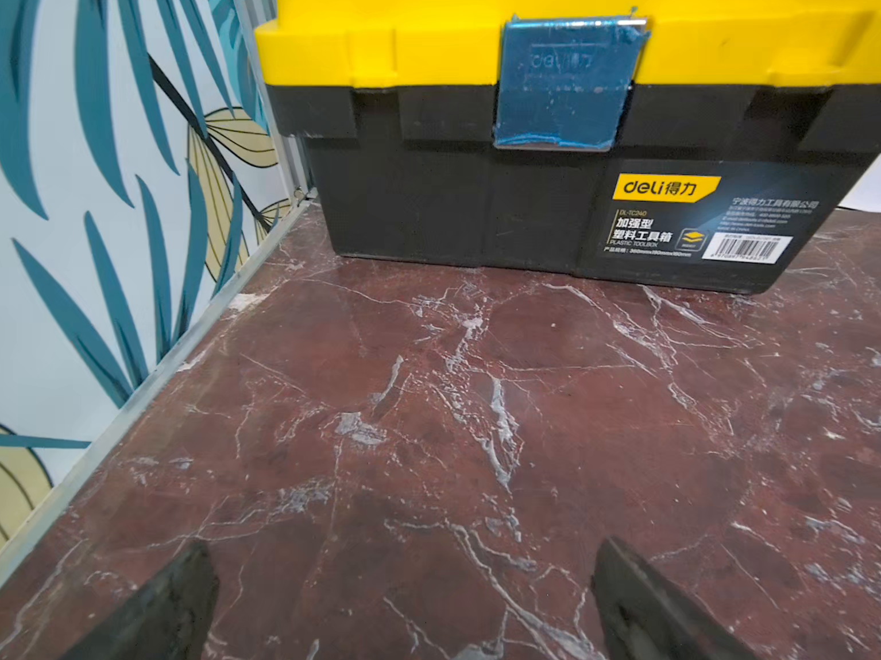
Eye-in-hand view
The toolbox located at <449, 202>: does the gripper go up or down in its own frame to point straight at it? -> up
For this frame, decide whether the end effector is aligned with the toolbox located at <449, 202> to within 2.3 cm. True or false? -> false
